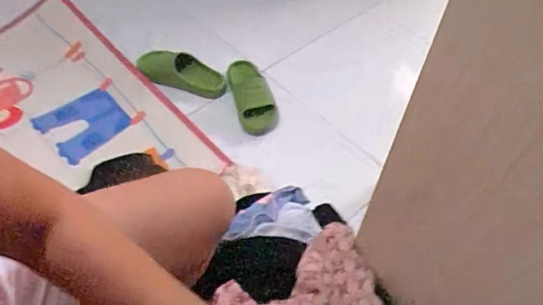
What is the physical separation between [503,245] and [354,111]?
0.760m

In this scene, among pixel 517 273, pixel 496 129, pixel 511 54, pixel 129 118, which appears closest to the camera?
pixel 511 54

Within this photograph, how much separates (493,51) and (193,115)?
929 mm

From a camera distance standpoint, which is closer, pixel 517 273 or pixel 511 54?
pixel 511 54

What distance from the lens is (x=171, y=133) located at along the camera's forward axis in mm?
1158

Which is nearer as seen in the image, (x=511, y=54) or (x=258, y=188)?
(x=511, y=54)

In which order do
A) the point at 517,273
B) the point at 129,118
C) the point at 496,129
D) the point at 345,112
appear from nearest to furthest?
1. the point at 496,129
2. the point at 517,273
3. the point at 129,118
4. the point at 345,112

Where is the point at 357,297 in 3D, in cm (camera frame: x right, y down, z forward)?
(12.3, 20.7, 67.9)

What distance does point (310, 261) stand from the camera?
73.2cm

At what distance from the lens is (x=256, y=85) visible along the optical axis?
123.0 cm

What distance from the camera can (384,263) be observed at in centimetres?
70.0

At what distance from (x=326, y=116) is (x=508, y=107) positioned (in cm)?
83.2

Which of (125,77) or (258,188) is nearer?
(258,188)

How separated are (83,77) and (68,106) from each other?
94mm

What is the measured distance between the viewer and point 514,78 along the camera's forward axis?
17.66 inches

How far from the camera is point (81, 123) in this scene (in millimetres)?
1187

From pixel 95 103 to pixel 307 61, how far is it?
588 millimetres

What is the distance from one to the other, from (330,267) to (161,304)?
34.0cm

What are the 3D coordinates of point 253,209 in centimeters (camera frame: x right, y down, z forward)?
(-3.3, 10.2, 85.5)

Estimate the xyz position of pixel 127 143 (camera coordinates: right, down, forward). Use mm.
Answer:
(-352, -23, 1158)

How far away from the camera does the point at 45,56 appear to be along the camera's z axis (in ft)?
4.210

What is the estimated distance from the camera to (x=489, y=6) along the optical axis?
0.385m

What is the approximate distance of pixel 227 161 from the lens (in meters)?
1.079
